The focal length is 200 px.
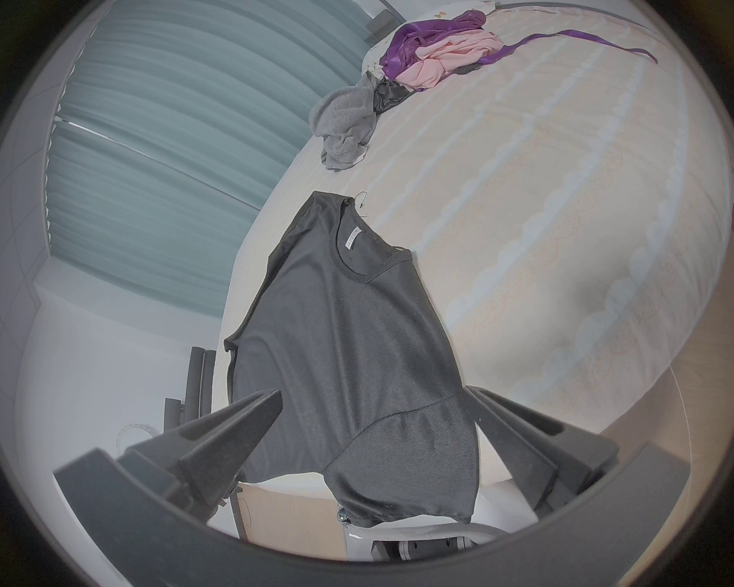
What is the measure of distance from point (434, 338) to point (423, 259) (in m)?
0.076

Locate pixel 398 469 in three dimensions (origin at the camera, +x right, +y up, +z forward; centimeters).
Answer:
(2.5, -14.1, 12.5)

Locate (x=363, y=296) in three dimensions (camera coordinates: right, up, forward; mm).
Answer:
(-4, -3, 218)

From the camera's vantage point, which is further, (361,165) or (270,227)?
(270,227)

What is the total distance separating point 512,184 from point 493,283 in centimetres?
9.5

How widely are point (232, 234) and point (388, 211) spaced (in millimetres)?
1865

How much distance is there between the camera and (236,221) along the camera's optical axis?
4.873 feet

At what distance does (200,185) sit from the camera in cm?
114.5

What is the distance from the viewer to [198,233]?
1.415 meters

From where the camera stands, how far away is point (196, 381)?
158.6 centimetres

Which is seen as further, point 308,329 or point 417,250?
point 308,329

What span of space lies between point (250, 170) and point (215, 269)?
1.101m

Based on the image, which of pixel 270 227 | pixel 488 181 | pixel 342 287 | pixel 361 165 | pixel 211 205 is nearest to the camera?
pixel 488 181

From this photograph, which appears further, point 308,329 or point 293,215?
point 293,215

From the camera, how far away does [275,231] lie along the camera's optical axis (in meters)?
0.627

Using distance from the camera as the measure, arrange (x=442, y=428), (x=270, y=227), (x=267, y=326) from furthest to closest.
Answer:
(x=270, y=227)
(x=267, y=326)
(x=442, y=428)

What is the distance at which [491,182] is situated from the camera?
0.493 ft

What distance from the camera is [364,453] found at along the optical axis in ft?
0.484

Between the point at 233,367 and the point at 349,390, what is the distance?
0.535 metres

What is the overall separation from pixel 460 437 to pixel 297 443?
0.210 meters

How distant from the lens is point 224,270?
179.8cm

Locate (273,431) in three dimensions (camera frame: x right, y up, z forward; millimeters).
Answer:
(-152, -225, 264)

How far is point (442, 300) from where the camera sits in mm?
158
